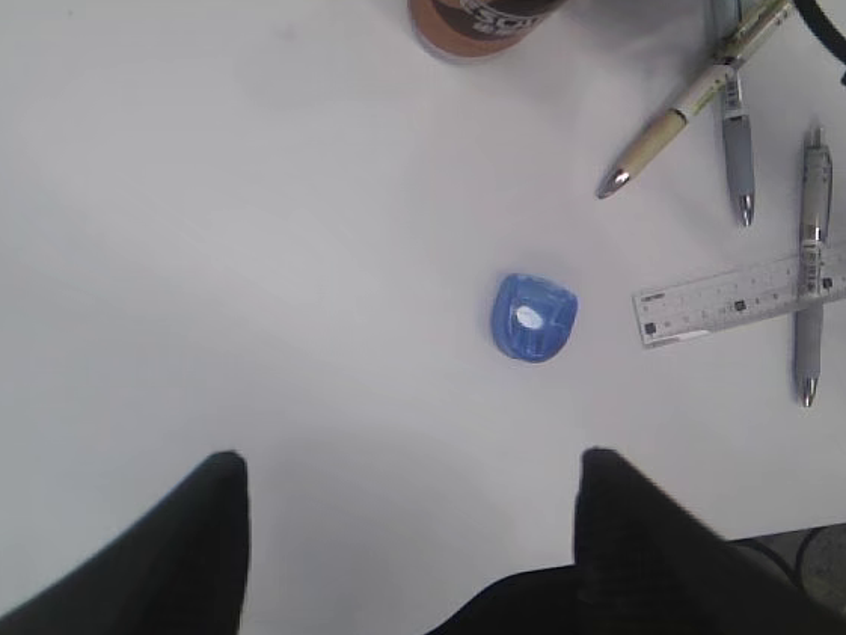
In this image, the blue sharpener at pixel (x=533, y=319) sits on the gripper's right.
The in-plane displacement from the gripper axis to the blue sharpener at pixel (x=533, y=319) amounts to 2.3in to the right and 2.3in down.
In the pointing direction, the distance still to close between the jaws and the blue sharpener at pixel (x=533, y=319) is 8.8in.
